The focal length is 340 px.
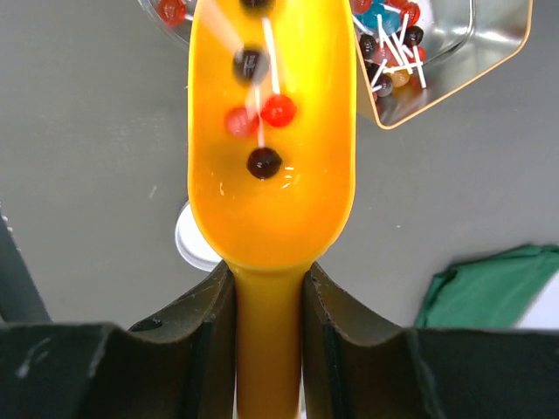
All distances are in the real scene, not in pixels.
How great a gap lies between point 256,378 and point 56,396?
0.095 m

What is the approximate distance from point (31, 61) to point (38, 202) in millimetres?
88

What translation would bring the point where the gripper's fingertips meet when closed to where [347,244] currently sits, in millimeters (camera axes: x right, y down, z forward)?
(72, 13, 198)

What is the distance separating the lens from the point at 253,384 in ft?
0.377

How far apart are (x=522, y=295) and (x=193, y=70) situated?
58.7 cm

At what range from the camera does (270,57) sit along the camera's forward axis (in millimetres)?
128

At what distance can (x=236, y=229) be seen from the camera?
4.73 inches

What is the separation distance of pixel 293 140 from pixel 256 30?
0.042 meters

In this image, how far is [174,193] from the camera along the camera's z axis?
250mm

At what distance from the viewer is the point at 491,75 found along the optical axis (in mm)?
291

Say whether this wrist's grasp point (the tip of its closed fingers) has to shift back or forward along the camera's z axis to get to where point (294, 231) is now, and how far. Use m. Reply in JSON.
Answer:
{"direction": "back", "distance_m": 0.028}

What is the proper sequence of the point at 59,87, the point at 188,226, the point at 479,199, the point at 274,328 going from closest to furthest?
the point at 274,328 < the point at 59,87 < the point at 188,226 < the point at 479,199

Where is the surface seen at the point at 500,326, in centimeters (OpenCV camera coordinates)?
(35.9, 18.4, 54.8)

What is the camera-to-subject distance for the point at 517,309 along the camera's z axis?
1.754 feet

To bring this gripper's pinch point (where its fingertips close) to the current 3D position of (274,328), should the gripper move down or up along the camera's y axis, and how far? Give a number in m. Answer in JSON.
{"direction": "down", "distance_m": 0.018}

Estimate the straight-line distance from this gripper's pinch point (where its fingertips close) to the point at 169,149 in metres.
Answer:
0.125

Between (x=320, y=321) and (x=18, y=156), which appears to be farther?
(x=18, y=156)

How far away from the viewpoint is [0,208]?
21.5 centimetres

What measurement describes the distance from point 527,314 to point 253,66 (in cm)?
73.0

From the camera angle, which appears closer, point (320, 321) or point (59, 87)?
point (320, 321)

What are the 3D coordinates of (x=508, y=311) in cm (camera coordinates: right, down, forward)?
(35.8, 15.4, 52.8)

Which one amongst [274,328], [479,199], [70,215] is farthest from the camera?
[479,199]

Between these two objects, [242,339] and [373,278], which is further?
[373,278]

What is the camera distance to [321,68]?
4.92 inches

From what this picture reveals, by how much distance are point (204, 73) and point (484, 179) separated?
346 millimetres

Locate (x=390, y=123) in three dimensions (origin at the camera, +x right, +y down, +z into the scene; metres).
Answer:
(0.074, -0.059, 0.227)

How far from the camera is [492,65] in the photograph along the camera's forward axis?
22.4cm
